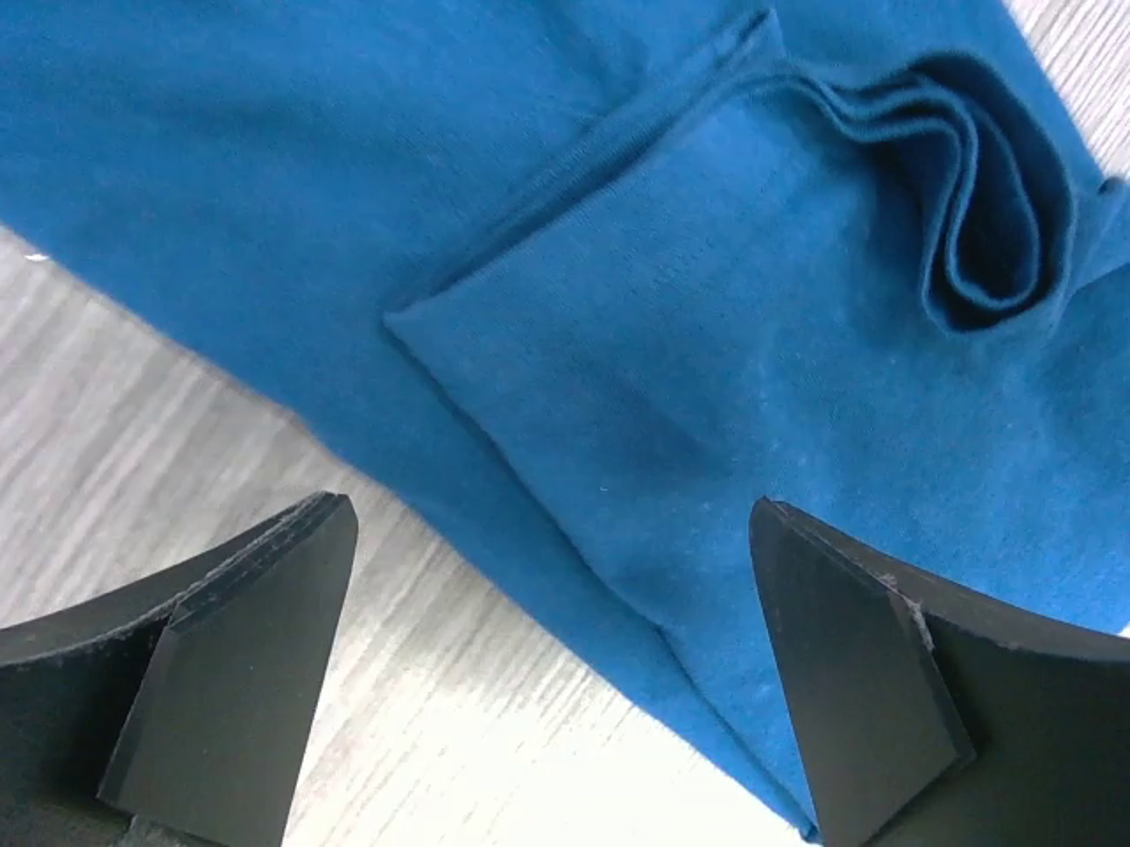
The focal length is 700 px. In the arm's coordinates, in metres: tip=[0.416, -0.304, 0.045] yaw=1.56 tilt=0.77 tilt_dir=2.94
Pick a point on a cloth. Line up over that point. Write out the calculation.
Cloth: at (602, 272)
Spot straight below the gripper: (543, 501)
Offset right in the image ≈ 0.008 m
Offset up in the image ≈ 0.049 m
Image right, in the arm's axes = (cos(yaw), sin(yaw)) = (cos(1.56), sin(1.56)) = (0.011, 1.000)
Image up, in the arm's axes = (-sin(yaw), cos(yaw)) = (-1.000, 0.011)
Move = offset right · image right + offset up · image up = 0.008 · (0.011, 1.000) + 0.049 · (-1.000, 0.011) = (-0.049, 0.009) m
New position = tip + move = (0.416, -0.304) + (-0.049, 0.009) = (0.367, -0.295) m
Length of the move = √((-0.049)² + 0.009²) = 0.050 m
Already lined up (within 0.02 m)? 0.050 ≥ 0.02, so no
